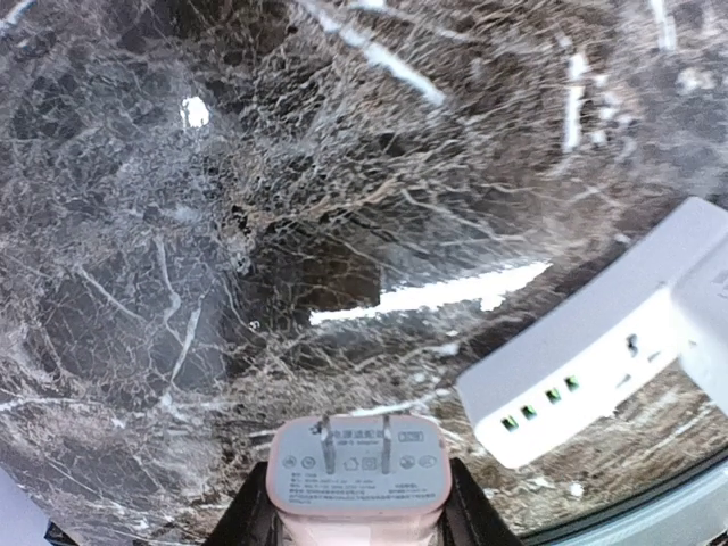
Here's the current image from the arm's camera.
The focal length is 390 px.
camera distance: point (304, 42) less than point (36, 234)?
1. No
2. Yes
2.
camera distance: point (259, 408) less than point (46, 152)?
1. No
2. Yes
1.
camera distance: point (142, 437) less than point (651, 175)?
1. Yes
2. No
2.
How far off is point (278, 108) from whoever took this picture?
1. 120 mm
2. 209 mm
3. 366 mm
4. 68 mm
1.
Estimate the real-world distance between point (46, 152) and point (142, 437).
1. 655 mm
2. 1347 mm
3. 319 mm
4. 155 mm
4.
